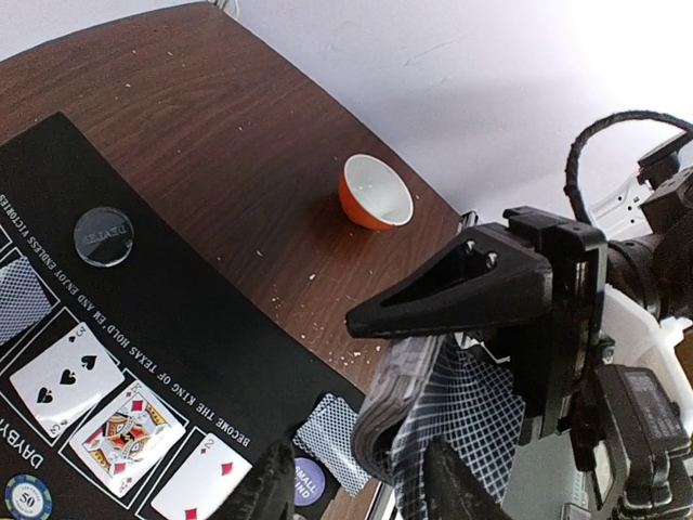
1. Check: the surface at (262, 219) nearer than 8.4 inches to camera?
No
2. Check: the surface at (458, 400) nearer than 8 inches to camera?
Yes
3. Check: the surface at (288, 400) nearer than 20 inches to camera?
Yes
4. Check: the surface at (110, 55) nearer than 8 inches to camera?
No
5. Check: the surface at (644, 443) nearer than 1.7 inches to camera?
No
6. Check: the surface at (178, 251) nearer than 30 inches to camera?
Yes
